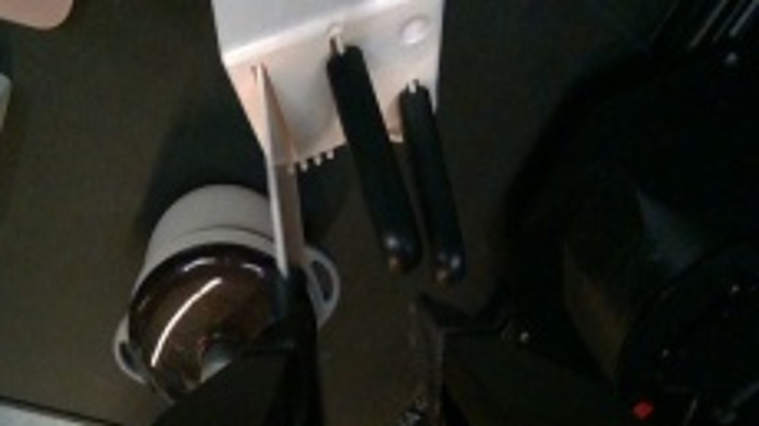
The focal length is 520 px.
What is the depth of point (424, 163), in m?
0.178
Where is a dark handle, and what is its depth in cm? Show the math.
Position in the image: (384, 193)
Edges: (357, 165), (394, 153)
Size in the image = √((394 - 357)² + (165 - 153)²) = 39 px
True size ≈ 1.1 cm
Distance from the camera = focal length · true size / size in the image = 520 · 1.1 / 39 = 14.7 cm
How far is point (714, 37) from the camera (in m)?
0.310
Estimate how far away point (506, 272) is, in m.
0.404
